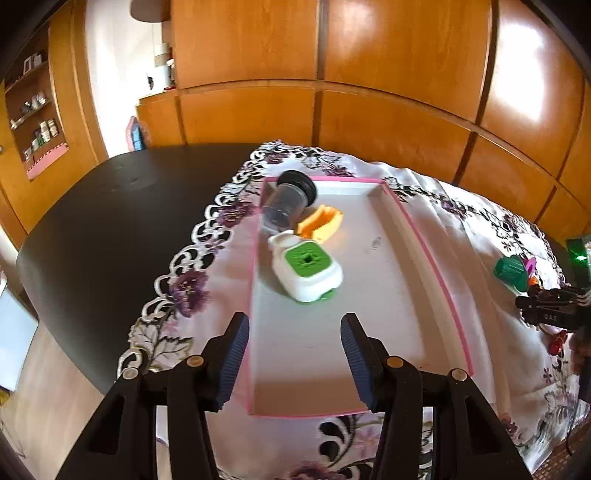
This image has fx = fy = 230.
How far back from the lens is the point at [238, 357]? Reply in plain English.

The point at [238, 357] appears at a camera distance of 9.4 cm.

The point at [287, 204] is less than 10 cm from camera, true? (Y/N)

N.

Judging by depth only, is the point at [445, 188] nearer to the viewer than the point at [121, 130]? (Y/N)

Y.

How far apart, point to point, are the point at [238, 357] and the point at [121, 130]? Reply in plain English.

In the real scene, the point at [238, 357] and the point at [121, 130] are separated by 171.4 cm, point to point.

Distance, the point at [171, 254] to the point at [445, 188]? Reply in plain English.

The straight-line distance between the point at [171, 254] and the point at [445, 188] is 52.8 cm.

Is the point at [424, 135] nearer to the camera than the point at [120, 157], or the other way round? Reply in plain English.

Checking the point at [120, 157] against the point at [424, 135], the one with less depth is the point at [424, 135].

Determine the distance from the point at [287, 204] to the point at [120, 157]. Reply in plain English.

The real-world distance between the point at [287, 204] and the point at [120, 157] is approximately 71.2 cm.

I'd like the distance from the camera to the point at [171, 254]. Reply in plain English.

The point at [171, 254] has a depth from the camera of 25.9 cm.

